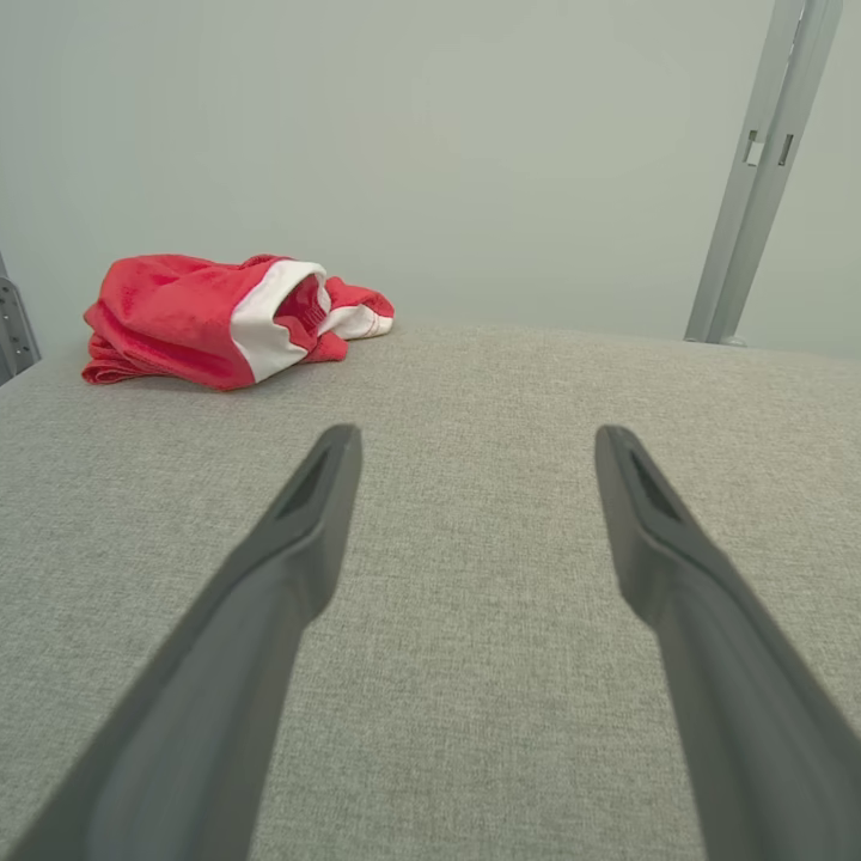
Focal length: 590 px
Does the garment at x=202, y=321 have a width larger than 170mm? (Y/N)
N
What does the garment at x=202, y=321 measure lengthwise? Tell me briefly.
From one end to the other, the garment at x=202, y=321 is roughly 186mm.
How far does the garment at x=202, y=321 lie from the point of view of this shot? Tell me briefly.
The z-distance from the camera to the garment at x=202, y=321 is 308mm.
